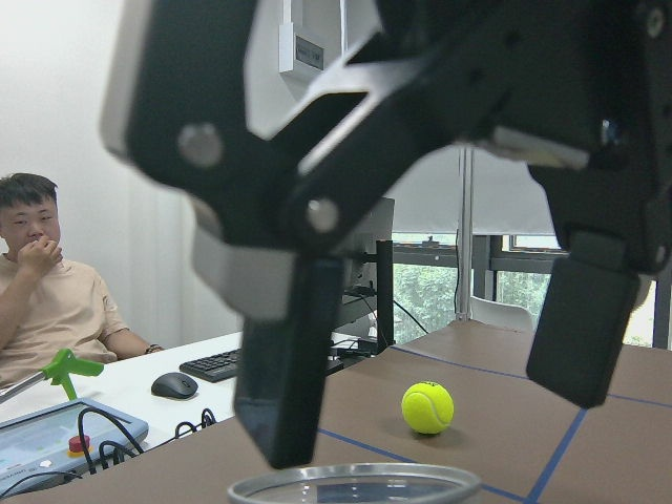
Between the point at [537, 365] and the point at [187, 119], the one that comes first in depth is the point at [187, 119].
